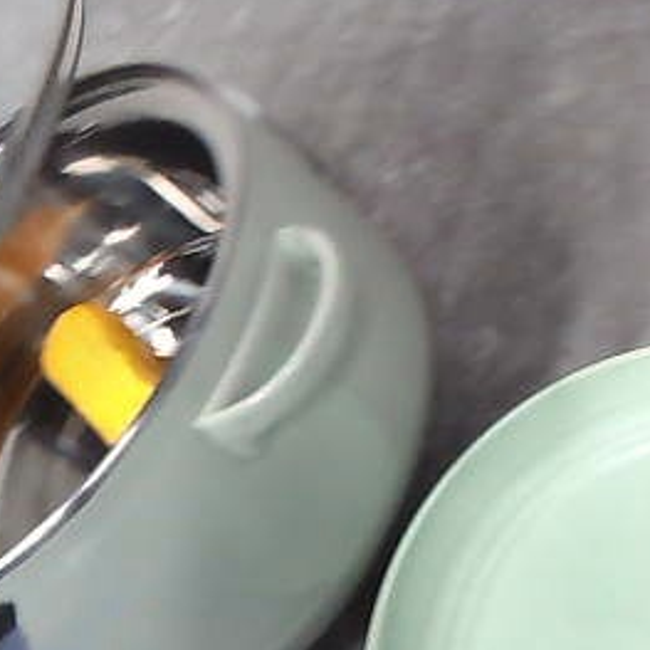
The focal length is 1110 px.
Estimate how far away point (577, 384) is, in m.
0.377
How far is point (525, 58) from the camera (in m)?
0.521
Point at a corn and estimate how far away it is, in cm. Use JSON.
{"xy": [100, 369], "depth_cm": 43.5}
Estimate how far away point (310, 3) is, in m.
0.656
